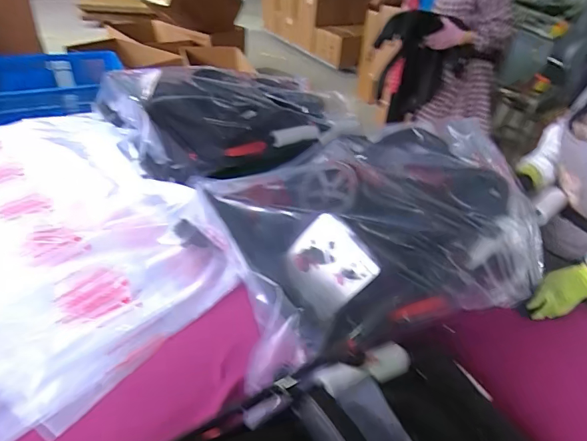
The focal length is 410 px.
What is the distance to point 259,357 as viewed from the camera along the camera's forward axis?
636mm

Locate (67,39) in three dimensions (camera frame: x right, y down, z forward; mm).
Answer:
(-1327, -1061, 2405)

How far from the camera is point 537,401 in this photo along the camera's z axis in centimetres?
76.8

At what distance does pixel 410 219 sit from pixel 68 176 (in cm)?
86.4

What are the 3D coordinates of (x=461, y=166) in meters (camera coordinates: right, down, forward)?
(0.357, -0.114, 0.871)

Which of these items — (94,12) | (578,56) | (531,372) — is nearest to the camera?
(531,372)

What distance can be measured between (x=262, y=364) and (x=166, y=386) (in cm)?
19.4

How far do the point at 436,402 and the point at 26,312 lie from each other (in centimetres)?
72.6

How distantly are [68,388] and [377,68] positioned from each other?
1437mm

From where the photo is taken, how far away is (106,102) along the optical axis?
45.79 inches

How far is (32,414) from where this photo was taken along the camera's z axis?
0.629m

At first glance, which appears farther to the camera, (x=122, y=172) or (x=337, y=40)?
(x=337, y=40)

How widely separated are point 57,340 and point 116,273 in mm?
167

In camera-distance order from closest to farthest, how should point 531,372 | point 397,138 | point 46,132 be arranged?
point 531,372 < point 397,138 < point 46,132

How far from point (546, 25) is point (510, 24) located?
0.912 m

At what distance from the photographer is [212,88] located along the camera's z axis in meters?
1.059

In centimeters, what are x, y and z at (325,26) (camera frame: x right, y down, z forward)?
(18.7, -114.1, 241.7)

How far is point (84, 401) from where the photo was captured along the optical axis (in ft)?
2.180

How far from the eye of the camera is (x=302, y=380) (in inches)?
24.98

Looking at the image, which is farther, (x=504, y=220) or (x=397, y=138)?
(x=397, y=138)

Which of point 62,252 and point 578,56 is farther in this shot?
point 578,56

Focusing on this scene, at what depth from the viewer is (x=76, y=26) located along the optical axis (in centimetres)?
236.5

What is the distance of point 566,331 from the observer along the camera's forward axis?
80.7cm
